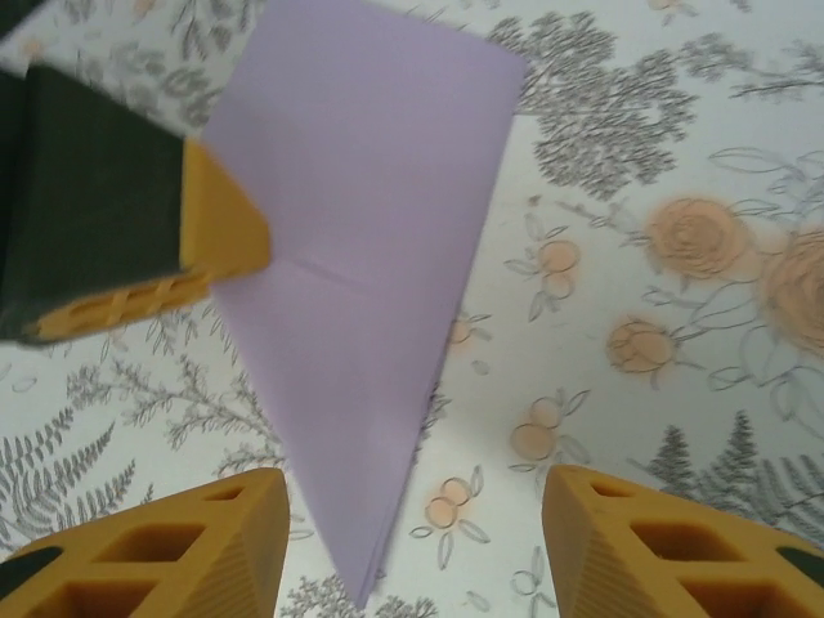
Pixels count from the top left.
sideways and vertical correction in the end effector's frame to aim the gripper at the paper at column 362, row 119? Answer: 0.8 inches left; 2.0 inches up.
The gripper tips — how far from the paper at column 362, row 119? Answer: About 6.0 inches.
